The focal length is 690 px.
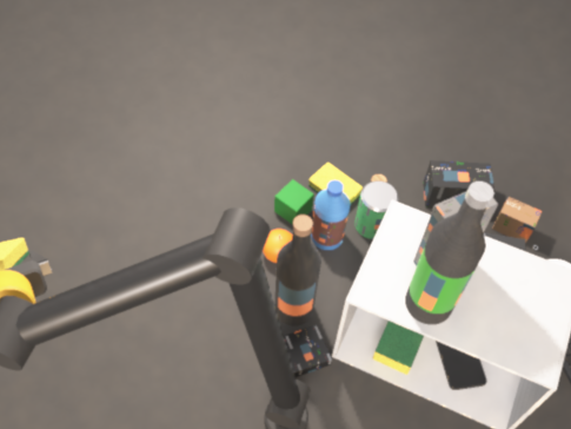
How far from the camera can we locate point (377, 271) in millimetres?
1104

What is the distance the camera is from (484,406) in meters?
1.220

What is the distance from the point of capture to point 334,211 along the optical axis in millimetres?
1289

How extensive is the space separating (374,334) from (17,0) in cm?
126.0

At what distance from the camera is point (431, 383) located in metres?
1.240

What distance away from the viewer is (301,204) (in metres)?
1.385

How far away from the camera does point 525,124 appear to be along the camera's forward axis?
1604mm

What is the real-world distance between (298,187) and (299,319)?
282 millimetres

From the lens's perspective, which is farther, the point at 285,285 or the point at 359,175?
the point at 359,175

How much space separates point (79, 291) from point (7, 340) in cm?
9.0

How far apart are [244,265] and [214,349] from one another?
0.593 metres

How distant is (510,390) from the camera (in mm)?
1238

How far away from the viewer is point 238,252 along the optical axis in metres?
0.716

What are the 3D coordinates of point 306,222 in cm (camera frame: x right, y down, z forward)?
(3.4, 1.2, 107.1)

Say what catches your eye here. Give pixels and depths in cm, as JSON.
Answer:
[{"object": "box", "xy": [517, 219], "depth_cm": 137.6}, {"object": "bottle", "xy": [449, 259], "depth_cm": 90.0}, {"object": "block", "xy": [293, 202], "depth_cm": 138.8}]

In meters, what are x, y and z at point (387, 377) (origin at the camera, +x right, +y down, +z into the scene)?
(0.187, 0.297, 1.243)
